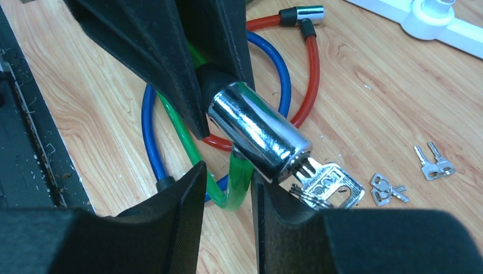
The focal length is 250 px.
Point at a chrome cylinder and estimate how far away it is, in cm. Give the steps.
Position in the image: (267, 139)
Endpoints: (217, 93), (294, 166)
Size in pixels = √((294 − 217)² + (166 − 93)²) = 106 px
Real size ≈ 4.0 cm
Depth = focal length × real size ÷ size in pixels = 250 × 4.0 ÷ 106 = 9.4 cm
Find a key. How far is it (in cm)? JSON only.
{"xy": [430, 168], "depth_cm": 27.4}
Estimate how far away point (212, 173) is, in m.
0.272
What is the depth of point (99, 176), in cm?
26.8
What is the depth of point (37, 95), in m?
0.311
